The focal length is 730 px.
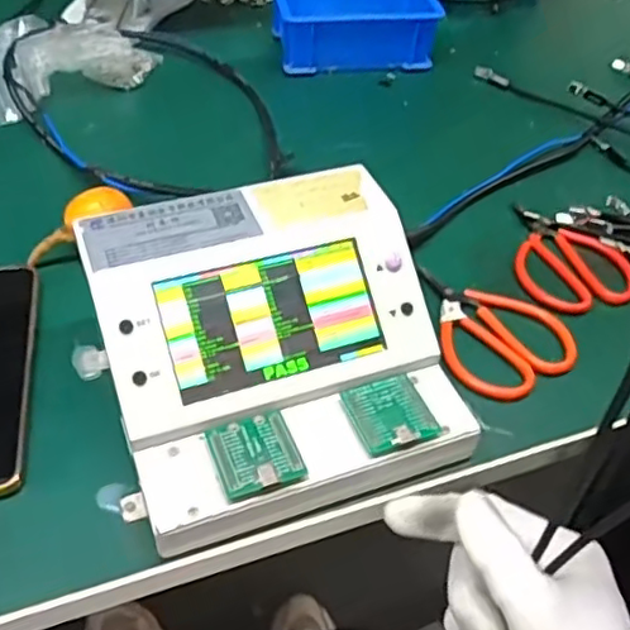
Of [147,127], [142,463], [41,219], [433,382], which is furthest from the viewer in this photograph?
[147,127]

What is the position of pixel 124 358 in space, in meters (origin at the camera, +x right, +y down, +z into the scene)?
(-0.092, 0.021, 0.348)

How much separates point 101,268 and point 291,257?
0.10 metres

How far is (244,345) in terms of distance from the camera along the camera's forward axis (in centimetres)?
36.9

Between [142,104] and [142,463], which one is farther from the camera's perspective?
[142,104]

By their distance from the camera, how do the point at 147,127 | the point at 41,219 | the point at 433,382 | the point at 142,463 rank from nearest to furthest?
the point at 142,463 → the point at 433,382 → the point at 41,219 → the point at 147,127

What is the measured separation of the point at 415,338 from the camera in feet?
1.28

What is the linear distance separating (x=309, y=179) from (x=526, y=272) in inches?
6.65

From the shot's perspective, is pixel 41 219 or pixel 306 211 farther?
pixel 41 219

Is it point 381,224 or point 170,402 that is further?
point 381,224

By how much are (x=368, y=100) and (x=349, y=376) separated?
34.7 centimetres

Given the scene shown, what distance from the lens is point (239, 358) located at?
367 millimetres

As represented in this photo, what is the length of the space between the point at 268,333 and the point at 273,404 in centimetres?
3.6

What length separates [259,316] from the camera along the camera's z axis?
14.67 inches

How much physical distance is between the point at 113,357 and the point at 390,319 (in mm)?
145

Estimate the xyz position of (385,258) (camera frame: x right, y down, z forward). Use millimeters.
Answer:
(38, -30, 392)

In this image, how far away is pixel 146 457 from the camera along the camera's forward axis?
34.9 centimetres

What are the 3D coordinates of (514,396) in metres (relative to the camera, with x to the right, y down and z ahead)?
(0.115, 0.047, 0.420)

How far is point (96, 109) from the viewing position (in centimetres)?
60.4

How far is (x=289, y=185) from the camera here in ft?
1.33

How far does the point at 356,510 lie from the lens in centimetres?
36.1

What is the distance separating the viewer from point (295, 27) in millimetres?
626

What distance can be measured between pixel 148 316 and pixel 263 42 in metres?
0.41
